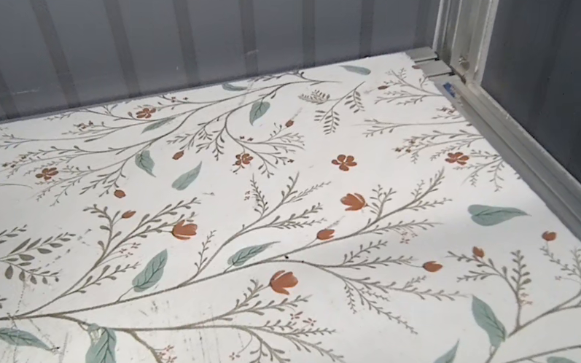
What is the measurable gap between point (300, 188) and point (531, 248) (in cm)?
13.8

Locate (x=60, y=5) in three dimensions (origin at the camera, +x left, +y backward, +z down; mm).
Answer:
(192, -415, -134)

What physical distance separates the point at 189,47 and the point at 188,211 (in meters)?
0.199

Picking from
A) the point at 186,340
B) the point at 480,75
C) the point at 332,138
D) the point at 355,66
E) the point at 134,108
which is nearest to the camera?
the point at 186,340

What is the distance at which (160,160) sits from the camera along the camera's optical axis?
0.355m

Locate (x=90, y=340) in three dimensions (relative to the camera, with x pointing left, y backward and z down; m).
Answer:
(0.102, -0.238, 0.076)

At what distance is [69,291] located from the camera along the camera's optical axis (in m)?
0.263

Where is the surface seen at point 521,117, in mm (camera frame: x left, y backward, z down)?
(-199, -445, -49)

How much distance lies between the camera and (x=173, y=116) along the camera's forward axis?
1.317 ft

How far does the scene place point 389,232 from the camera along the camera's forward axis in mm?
286

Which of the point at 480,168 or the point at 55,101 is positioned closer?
the point at 480,168

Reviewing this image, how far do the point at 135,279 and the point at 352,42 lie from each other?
1.055 ft

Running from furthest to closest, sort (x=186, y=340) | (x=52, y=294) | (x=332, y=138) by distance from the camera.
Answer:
(x=332, y=138), (x=52, y=294), (x=186, y=340)

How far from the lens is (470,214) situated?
0.294m

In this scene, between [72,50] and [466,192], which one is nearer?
[466,192]

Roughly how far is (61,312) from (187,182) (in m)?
0.116

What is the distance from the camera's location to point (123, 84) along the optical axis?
0.462 m

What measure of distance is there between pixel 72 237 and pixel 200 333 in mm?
115

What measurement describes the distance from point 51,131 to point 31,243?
127 mm

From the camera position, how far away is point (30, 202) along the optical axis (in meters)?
0.327

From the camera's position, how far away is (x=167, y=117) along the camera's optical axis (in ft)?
1.310

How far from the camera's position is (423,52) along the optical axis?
0.503 m

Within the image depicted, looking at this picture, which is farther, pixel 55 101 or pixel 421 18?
pixel 421 18
